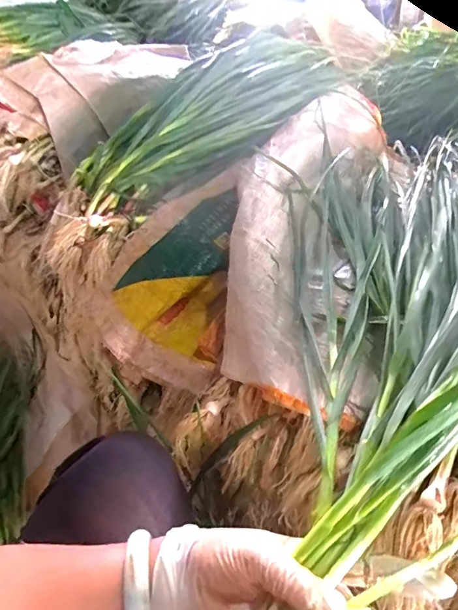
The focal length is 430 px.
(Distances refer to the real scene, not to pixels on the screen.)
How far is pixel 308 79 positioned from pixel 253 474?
68.2 cm

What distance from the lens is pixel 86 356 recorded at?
0.703 metres

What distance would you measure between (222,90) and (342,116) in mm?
230

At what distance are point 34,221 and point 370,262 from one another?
2.471 ft

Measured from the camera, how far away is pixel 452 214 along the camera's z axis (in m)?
0.567

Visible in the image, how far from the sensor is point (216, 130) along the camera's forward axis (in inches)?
27.78

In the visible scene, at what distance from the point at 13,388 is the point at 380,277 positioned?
81.8 cm

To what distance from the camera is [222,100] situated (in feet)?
2.391

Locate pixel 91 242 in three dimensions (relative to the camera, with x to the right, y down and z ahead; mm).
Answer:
(-209, -95, 648)

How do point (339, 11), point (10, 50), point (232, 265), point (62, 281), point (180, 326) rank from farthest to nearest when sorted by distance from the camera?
point (339, 11) → point (10, 50) → point (62, 281) → point (180, 326) → point (232, 265)

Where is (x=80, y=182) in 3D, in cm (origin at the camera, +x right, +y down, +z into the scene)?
(-25.3, -21.0, 73.1)

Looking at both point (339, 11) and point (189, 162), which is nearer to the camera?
point (189, 162)

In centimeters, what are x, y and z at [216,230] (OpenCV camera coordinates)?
(-1.7, -10.8, 61.8)

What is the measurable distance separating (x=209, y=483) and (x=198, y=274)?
26.6 cm

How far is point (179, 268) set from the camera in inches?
23.35

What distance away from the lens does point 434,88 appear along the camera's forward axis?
1028 millimetres

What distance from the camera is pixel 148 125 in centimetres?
70.1

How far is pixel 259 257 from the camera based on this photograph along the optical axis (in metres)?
0.528

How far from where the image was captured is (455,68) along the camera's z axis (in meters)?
1.027

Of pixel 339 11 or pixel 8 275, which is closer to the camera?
pixel 8 275

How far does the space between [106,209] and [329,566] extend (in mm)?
572

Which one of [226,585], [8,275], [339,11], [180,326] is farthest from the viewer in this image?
[339,11]

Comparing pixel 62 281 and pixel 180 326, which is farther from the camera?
pixel 62 281
